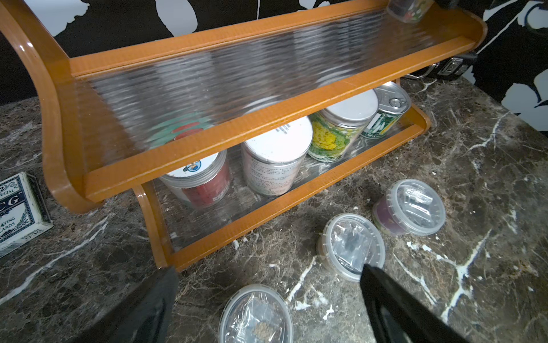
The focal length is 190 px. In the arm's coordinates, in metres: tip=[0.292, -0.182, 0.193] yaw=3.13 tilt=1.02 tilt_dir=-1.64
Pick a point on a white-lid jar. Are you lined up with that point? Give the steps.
White-lid jar: at (198, 182)
Spot straight below the gripper: (259, 283)
Error right in the image ≈ -0.069 m
Error up in the image ≈ 0.086 m
Image right, in the arm's axes = (cos(yaw), sin(yaw)) = (cos(3.13), sin(3.13)) = (-1.000, 0.012)
Image up, in the arm's axes = (-sin(yaw), cos(yaw)) = (-0.012, -1.000)
Move = error right × image right + error up × image up = -0.069 × (-1.000, 0.012) + 0.086 × (-0.012, -1.000) = (0.068, -0.087) m
New position = tip + move = (0.292, -0.182) + (0.068, -0.087) = (0.360, -0.269) m
Distance to move = √(0.068² + (-0.087)²) = 0.110 m
Lined up (within 0.02 m)? 0.110 ≥ 0.02, so no
